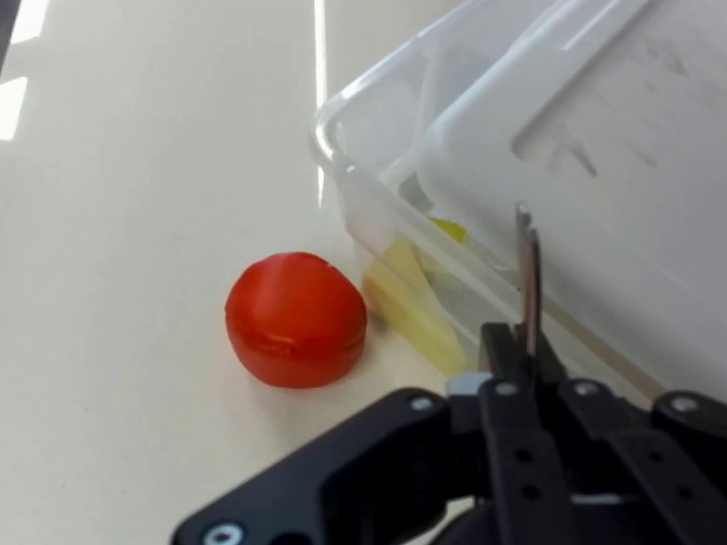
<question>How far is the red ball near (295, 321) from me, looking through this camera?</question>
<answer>0.233 m.</answer>
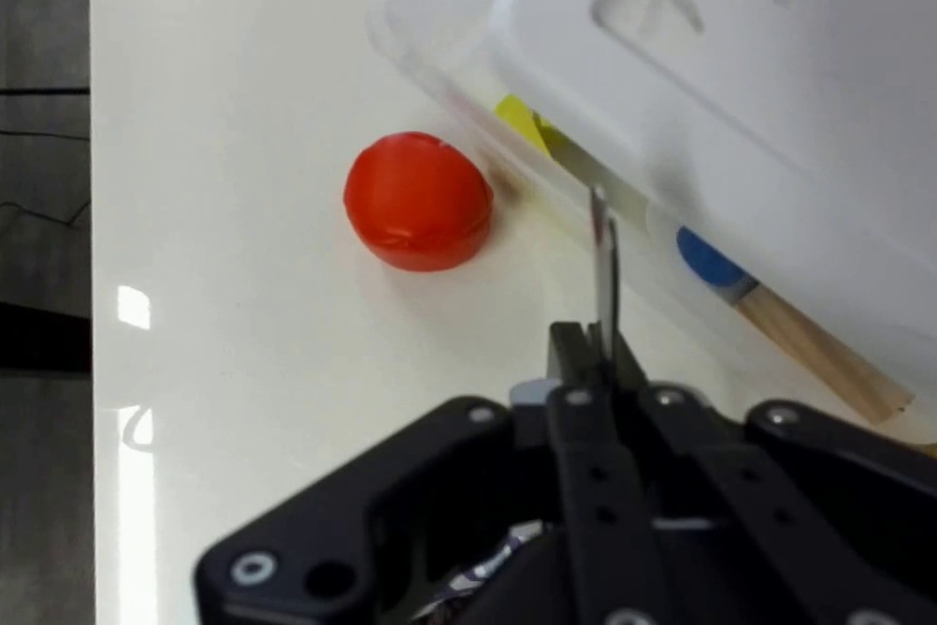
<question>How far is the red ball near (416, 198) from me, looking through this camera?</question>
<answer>0.258 m.</answer>
